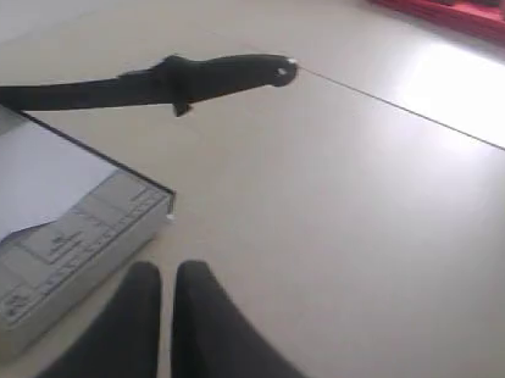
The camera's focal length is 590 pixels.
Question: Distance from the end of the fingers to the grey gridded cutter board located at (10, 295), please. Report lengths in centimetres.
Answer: Approx. 28.5 cm

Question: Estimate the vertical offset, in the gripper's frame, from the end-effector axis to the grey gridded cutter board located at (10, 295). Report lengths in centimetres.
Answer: Down by 14.1 cm

